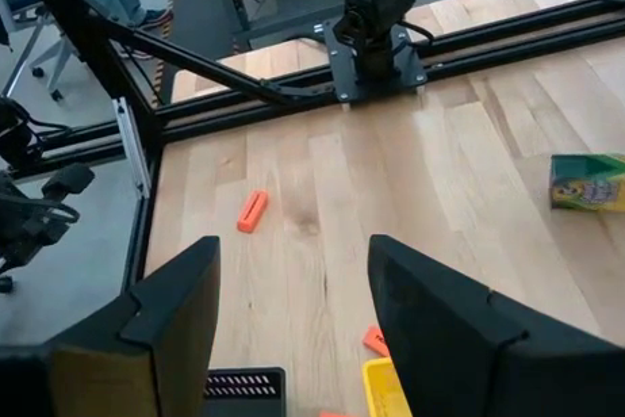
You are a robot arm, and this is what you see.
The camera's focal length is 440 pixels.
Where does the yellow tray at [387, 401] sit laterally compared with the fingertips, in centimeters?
10.7 centimeters to the right
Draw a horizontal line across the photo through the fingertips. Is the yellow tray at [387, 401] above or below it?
Below
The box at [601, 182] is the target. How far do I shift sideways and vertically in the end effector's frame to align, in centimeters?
31.8 centimeters to the right, 9.3 centimeters down
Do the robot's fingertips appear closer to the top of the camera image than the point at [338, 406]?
Yes
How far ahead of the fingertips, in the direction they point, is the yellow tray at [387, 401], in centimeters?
About 20.7 centimeters
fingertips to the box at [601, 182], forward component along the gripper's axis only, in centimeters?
About 29.5 centimeters
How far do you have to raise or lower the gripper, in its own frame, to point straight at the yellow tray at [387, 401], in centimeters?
27.3 centimeters down
